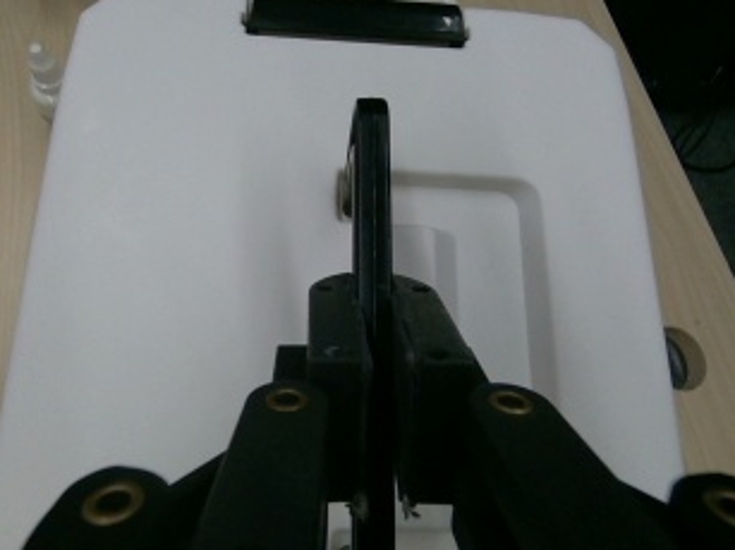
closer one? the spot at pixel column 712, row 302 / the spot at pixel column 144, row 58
The spot at pixel column 144, row 58.
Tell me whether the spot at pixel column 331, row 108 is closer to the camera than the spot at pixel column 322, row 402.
No.
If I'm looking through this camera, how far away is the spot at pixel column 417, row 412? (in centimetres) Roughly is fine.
7 centimeters.
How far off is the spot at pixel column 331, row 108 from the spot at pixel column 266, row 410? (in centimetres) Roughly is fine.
11 centimeters.
